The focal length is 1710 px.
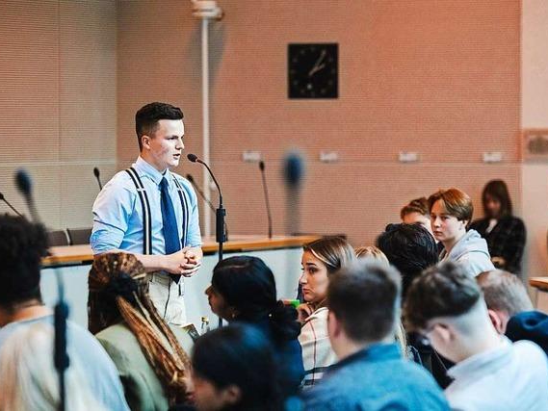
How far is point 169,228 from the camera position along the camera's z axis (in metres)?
7.00

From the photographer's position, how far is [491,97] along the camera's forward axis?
14066 millimetres

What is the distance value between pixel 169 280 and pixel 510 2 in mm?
7683

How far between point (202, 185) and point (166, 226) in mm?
7716

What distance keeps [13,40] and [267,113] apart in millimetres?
2433

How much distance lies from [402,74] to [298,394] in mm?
9867

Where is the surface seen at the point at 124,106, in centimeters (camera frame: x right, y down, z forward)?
(-130, -87, 1494)

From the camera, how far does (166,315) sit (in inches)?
270

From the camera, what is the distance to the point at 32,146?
44.1ft

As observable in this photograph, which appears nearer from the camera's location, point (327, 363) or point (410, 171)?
point (327, 363)

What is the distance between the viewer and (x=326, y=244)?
6107 mm

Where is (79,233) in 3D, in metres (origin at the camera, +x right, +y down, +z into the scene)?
(-1.37, 0.20, 12.05)

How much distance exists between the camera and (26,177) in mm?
4241

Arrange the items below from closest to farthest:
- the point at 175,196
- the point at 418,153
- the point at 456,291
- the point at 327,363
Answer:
the point at 456,291 → the point at 327,363 → the point at 175,196 → the point at 418,153

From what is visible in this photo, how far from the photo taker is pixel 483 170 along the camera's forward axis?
1414 centimetres

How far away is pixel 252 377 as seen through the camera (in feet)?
10.9

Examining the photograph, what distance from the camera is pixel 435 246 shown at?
6.48 meters

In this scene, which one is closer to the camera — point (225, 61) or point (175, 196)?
point (175, 196)

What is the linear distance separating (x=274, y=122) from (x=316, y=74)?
1.86 ft

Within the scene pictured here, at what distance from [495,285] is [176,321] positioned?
8.60 ft

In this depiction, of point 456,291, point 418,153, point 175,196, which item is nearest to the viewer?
point 456,291

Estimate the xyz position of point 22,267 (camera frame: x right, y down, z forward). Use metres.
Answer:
(-0.62, 0.15, 4.19)

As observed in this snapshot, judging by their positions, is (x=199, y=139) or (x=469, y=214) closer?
(x=469, y=214)
